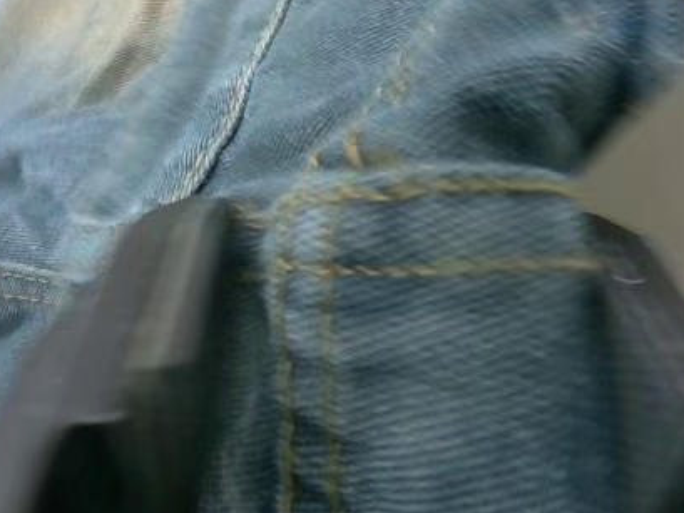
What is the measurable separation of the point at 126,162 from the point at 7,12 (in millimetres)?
115

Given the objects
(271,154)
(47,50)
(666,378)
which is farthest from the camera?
(47,50)

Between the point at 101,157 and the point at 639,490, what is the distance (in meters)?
0.12

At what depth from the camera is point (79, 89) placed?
165 mm

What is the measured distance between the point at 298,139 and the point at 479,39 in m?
0.04

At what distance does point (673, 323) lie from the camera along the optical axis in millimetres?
66

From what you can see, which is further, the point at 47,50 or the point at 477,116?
the point at 47,50

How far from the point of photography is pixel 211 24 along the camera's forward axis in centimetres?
15.0

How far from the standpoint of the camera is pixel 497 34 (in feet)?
0.25

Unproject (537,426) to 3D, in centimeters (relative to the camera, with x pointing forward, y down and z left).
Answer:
(6.8, 1.7, -2.0)

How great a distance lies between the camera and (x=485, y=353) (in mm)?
70

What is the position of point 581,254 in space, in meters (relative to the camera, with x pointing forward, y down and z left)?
(0.071, 0.000, -0.026)

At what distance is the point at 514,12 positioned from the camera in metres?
0.08

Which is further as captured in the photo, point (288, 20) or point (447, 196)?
point (288, 20)

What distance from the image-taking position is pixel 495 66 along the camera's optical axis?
0.238ft

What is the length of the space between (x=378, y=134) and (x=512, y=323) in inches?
1.01

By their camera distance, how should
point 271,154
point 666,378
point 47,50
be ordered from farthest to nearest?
point 47,50 → point 271,154 → point 666,378

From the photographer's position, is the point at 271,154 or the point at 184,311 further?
the point at 271,154

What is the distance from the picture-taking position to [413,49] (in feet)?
0.28

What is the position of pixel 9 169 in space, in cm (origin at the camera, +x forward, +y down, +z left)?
(16.2, -2.2, 8.4)

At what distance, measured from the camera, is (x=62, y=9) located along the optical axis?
0.19 m

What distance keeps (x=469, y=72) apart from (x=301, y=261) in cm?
2.9
